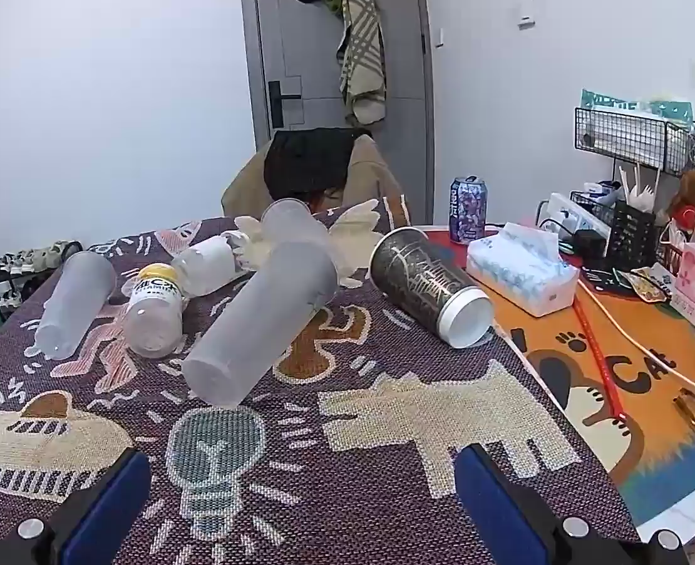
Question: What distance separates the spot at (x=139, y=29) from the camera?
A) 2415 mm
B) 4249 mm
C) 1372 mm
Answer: C) 1372 mm

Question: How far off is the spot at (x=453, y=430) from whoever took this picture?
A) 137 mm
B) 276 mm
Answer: B) 276 mm

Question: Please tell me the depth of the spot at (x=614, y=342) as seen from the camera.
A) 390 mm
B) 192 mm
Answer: A) 390 mm

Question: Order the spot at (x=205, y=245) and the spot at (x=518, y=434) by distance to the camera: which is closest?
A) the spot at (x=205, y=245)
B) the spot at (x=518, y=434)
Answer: B) the spot at (x=518, y=434)

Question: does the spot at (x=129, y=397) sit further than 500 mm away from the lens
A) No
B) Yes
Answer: A) No

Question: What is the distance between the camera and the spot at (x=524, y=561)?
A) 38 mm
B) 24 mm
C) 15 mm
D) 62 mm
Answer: D) 62 mm

